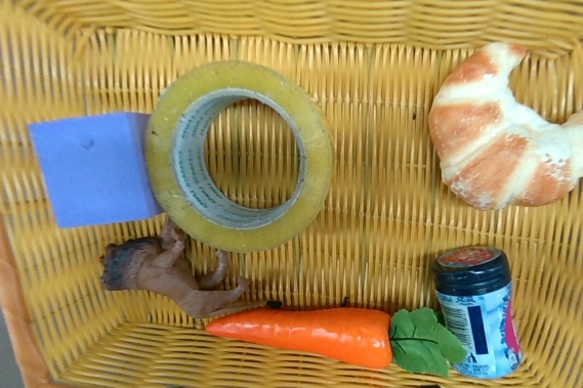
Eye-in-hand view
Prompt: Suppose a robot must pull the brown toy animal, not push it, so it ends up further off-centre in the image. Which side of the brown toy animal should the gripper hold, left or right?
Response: Left.

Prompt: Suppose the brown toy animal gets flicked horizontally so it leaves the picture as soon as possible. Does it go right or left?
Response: Left.

